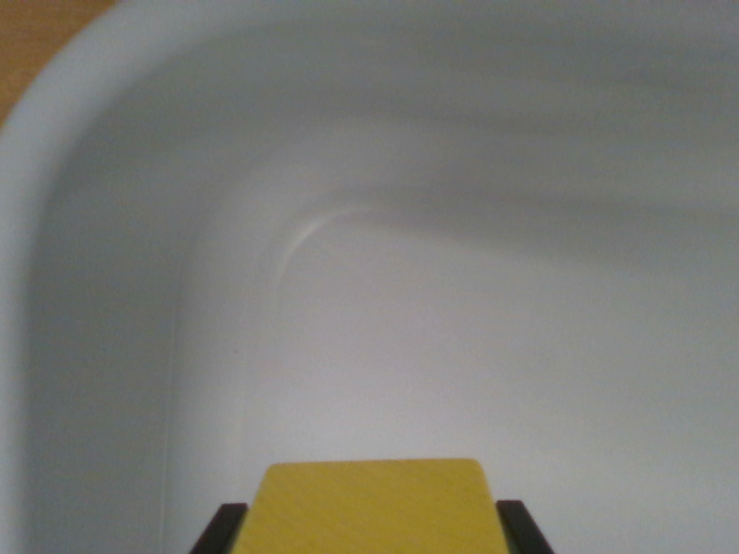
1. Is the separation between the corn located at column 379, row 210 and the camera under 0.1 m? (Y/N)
not found
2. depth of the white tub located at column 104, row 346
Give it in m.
0.228
